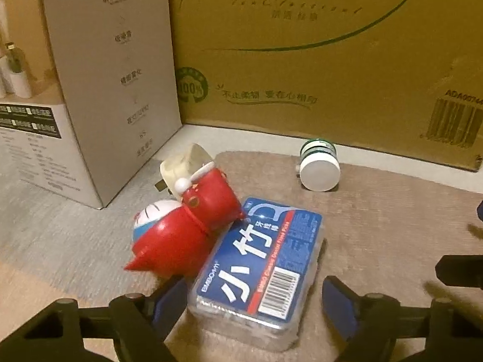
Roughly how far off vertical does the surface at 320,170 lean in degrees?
4
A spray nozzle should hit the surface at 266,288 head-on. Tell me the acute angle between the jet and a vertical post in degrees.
3
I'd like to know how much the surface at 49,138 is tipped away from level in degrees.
89
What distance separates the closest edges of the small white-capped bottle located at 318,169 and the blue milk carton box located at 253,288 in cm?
5.1
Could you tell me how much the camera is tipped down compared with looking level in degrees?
40
